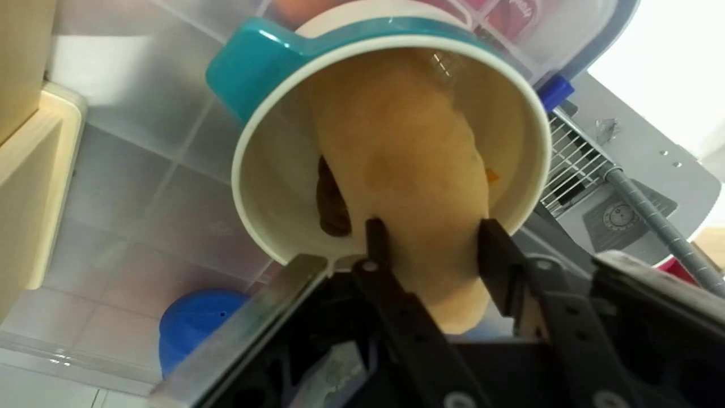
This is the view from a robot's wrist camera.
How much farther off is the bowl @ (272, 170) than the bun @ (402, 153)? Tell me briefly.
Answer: 0.034 m behind.
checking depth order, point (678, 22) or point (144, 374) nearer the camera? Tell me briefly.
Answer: I'd say point (144, 374).
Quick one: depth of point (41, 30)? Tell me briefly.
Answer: About 0.158 m.
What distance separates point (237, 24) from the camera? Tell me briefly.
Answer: 0.181 m, roughly.
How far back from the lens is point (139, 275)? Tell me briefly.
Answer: I'd estimate 0.280 m.
